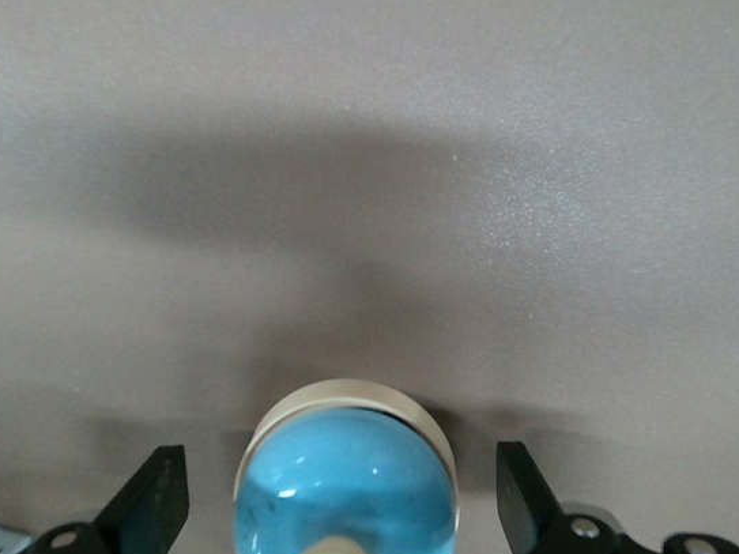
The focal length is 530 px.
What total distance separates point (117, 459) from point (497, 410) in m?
0.116

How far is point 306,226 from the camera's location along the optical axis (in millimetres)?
148

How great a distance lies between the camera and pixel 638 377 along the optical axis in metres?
0.151

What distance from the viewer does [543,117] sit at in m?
0.140

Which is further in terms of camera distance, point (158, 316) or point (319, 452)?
point (158, 316)

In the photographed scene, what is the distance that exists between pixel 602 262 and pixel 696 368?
0.138ft

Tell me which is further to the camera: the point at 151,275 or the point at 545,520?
the point at 151,275

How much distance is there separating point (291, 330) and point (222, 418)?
0.115 feet

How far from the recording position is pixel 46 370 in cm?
15.9

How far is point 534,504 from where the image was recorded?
0.117 metres

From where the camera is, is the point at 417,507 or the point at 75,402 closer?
the point at 417,507

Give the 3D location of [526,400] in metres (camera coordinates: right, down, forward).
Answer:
(0.046, 0.036, 0.154)

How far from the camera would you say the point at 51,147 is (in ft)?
0.486

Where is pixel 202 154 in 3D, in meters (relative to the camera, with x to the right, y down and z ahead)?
(-0.047, -0.034, 0.146)

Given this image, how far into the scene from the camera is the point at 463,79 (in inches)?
5.50

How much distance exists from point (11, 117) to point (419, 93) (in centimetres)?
11.5

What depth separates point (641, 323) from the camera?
149 millimetres
